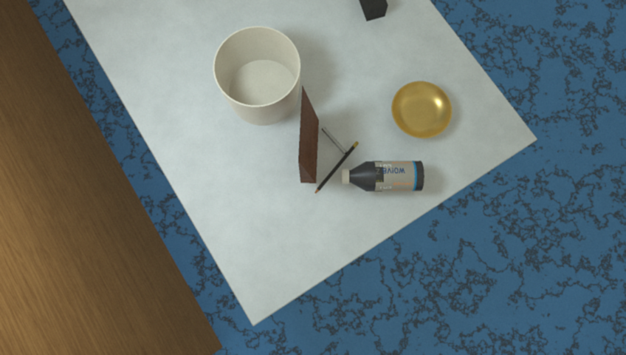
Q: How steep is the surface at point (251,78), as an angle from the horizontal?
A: 0 deg
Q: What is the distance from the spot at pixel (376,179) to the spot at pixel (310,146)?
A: 14.6cm
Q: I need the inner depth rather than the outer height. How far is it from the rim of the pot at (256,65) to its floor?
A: 12.2cm
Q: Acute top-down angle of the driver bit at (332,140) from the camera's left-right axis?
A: 50 deg
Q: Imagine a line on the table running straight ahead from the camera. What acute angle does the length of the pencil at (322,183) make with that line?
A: 38 deg
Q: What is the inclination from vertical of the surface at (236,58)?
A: 4 deg
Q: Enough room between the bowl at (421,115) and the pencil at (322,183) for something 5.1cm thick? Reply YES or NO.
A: YES
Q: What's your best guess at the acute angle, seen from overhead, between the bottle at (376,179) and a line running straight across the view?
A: 1 deg
